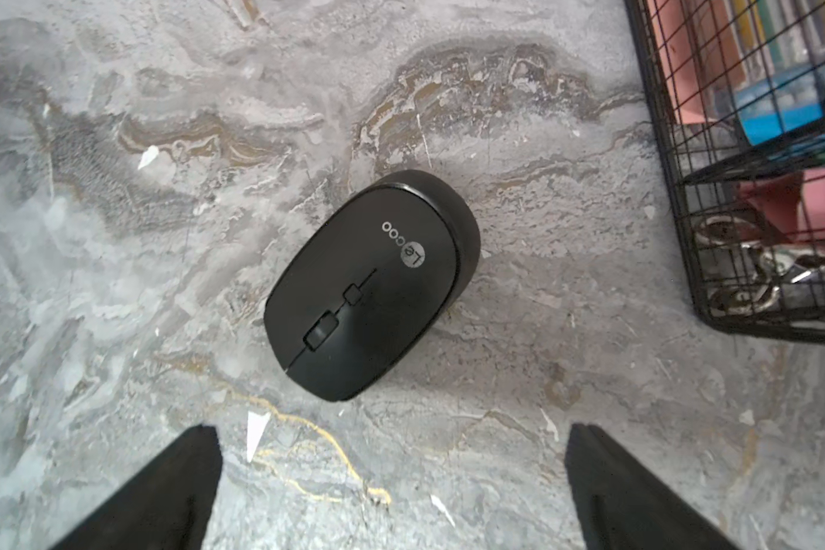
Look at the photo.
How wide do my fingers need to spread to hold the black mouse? Around 5.6 centimetres across.
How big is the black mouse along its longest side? Around 9.6 centimetres, longest side.
